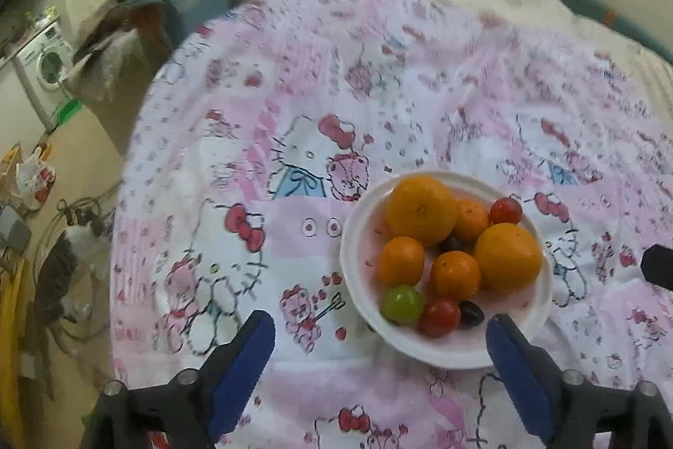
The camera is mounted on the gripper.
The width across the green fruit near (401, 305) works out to 3 centimetres.
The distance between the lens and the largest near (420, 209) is 24 centimetres.
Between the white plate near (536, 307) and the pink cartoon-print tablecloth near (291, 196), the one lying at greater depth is the pink cartoon-print tablecloth.
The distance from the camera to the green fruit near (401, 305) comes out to 21 centimetres.
